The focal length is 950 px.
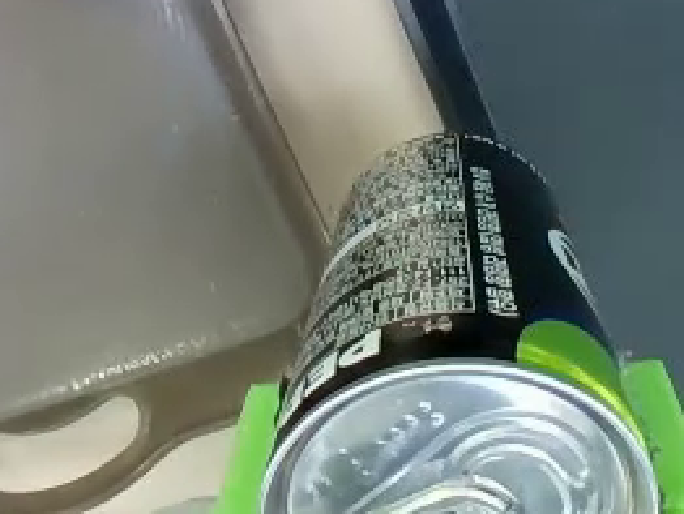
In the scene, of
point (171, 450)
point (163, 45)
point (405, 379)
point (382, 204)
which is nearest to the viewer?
point (405, 379)

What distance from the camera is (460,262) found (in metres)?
0.14

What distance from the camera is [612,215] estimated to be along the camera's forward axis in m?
0.32

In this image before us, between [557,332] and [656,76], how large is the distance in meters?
0.20

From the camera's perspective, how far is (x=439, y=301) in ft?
0.41

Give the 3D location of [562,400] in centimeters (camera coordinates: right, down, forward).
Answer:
(2.6, 1.7, 11.0)

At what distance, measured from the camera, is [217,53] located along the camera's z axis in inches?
12.02

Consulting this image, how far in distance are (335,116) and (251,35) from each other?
0.128ft

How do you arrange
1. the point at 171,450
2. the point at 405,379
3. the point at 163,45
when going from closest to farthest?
the point at 405,379, the point at 163,45, the point at 171,450

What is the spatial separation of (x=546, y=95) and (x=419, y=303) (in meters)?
0.20

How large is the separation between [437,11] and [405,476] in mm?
210

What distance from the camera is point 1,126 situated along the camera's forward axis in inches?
12.68

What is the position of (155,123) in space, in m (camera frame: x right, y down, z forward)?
(-0.064, -0.044, 0.316)

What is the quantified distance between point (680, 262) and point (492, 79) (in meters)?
0.10

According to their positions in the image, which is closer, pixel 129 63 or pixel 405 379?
pixel 405 379

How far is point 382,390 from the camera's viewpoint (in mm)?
113

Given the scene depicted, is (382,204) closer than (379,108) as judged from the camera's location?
Yes

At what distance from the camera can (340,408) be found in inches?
4.48

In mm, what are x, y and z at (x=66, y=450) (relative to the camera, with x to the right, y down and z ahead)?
(-113, 80, 373)

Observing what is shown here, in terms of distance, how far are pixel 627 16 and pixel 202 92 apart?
5.64 inches

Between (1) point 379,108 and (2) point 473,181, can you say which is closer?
(2) point 473,181

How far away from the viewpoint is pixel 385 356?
4.58 inches

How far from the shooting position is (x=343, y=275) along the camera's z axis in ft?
0.51
